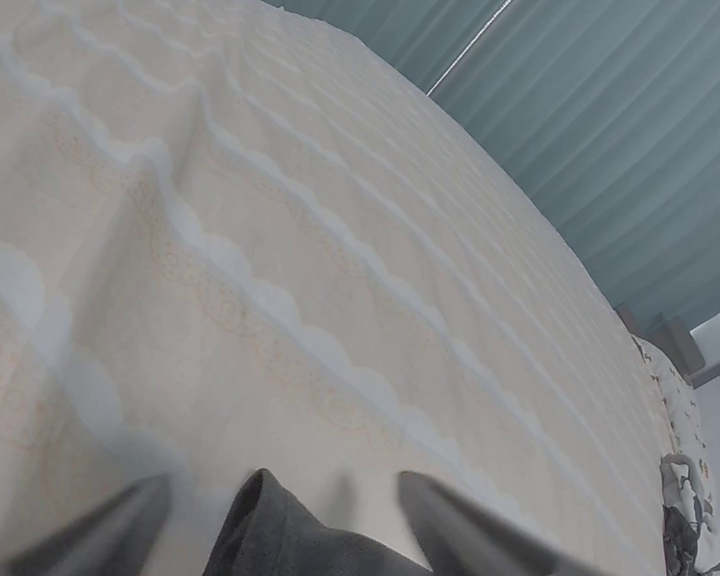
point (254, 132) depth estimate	214 mm.
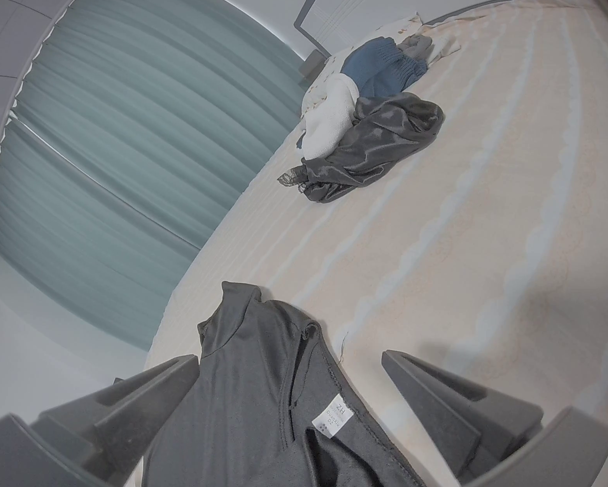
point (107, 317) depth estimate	1482 mm.
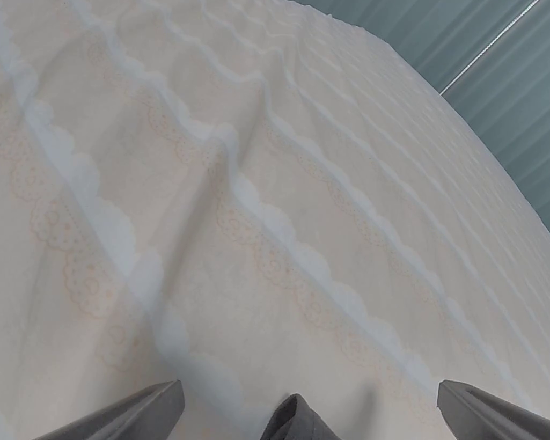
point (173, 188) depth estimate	133 mm.
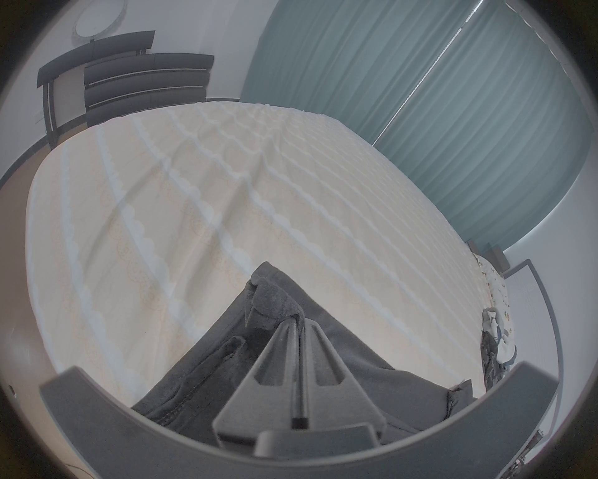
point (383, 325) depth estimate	192 mm.
